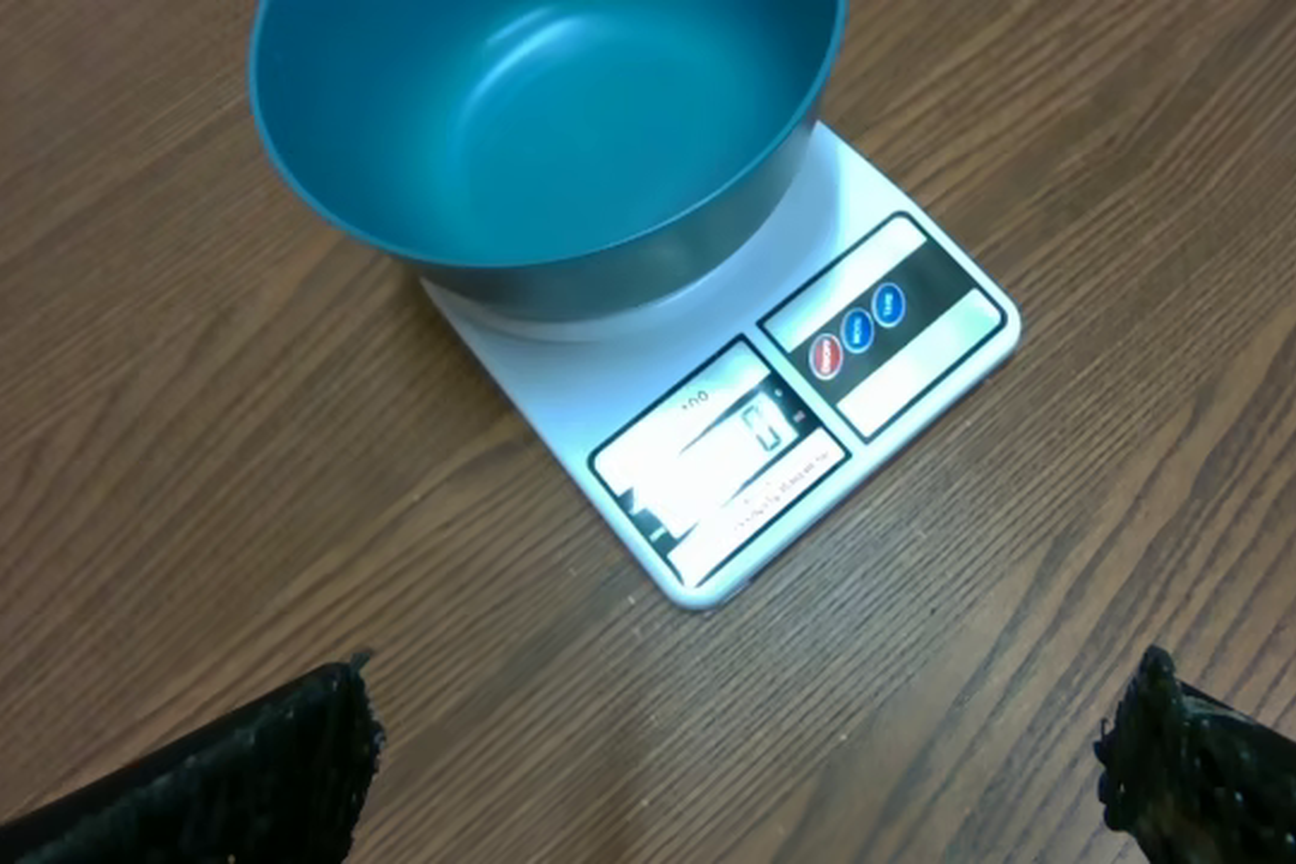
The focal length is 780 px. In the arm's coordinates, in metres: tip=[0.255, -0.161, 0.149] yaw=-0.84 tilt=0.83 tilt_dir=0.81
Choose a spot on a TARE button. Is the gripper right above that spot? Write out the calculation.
TARE button: at (889, 303)
Spot straight below the gripper: (795, 725)
Gap right in the image ≈ 0.034 m
Gap up in the image ≈ 0.135 m
Image right, in the arm's axes = (cos(yaw), sin(yaw)) = (cos(-0.84), sin(-0.84)) = (0.667, -0.745)
Image up, in the arm's axes = (-sin(yaw), cos(yaw)) = (0.745, 0.667)
Move = gap right · image right + gap up · image up = 0.034 · (0.667, -0.745) + 0.135 · (0.745, 0.667) = (0.123, 0.065) m
Target = tip + move = (0.255, -0.161) + (0.123, 0.065) = (0.378, -0.096) m
Length of the move = √(0.123² + 0.065²) = 0.139 m
Lined up (within 0.02 m)? 0.139 ≥ 0.02, so no
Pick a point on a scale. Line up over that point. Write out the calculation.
Scale: at (718, 404)
Spot straight below the gripper: (795, 725)
Gap right in the image ≈ -0.023 m
Gap up in the image ≈ 0.099 m
Image right, in the arm's axes = (cos(yaw), sin(yaw)) = (cos(-0.84), sin(-0.84)) = (0.667, -0.745)
Image up, in the arm's axes = (-sin(yaw), cos(yaw)) = (0.745, 0.667)
Move = gap right · image right + gap up · image up = -0.023 · (0.667, -0.745) + 0.099 · (0.745, 0.667) = (0.058, 0.083) m
Target = tip + move = (0.255, -0.161) + (0.058, 0.083) = (0.313, -0.078) m
Length of the move = √(0.058² + 0.083²) = 0.101 m
Lined up already (within 0.02 m)? 0.101 ≥ 0.02, so no
